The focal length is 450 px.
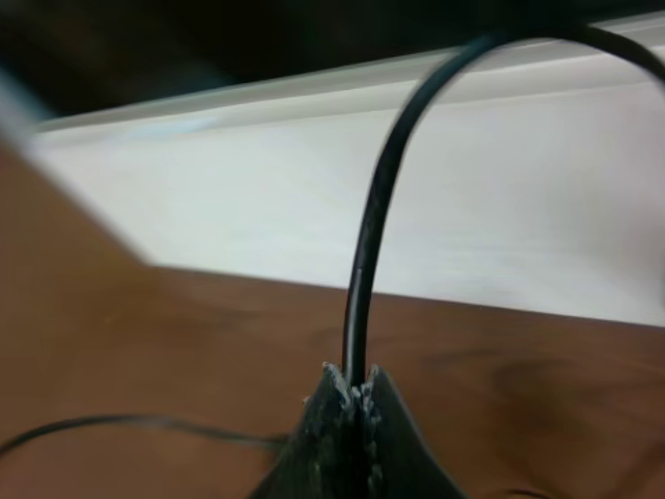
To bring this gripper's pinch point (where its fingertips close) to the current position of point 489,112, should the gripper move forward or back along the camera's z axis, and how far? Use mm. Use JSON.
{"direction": "forward", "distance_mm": 303}

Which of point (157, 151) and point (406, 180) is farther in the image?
point (157, 151)

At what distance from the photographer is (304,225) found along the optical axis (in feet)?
2.203

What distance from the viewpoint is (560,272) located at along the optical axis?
532mm

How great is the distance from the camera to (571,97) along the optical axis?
14.07 inches

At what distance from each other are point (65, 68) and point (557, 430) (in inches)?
32.98

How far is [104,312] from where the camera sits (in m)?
1.000

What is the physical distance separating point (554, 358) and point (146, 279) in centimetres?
85.5

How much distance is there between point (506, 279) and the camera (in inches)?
23.07

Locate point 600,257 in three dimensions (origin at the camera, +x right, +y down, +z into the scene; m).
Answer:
(0.296, 0.008, 0.486)

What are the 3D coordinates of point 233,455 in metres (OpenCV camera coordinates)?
(-0.146, 0.305, 0.669)

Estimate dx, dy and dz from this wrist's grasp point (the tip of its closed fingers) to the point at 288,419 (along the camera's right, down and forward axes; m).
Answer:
(-0.067, 0.218, 0.576)

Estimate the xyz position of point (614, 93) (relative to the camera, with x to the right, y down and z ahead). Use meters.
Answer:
(0.220, -0.121, 0.341)

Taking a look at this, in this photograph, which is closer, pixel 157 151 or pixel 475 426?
pixel 475 426

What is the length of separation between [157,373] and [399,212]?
56.5 centimetres

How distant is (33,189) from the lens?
33.92 inches

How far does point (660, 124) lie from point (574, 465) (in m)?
0.371

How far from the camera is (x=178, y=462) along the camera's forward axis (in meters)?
0.700

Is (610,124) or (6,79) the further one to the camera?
(6,79)

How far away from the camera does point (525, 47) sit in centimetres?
36.6

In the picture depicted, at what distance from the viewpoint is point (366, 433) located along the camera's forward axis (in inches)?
2.67

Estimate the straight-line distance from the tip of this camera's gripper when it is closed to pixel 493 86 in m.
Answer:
0.357

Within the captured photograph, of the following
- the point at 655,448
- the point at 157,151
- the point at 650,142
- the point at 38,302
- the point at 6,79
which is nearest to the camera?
the point at 650,142

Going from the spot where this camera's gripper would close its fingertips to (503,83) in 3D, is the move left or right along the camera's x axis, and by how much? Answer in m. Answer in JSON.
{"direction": "right", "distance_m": 0.142}

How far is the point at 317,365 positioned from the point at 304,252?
180 mm

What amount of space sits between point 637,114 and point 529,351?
0.345 m

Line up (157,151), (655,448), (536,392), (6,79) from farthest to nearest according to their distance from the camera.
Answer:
(6,79) → (157,151) → (536,392) → (655,448)
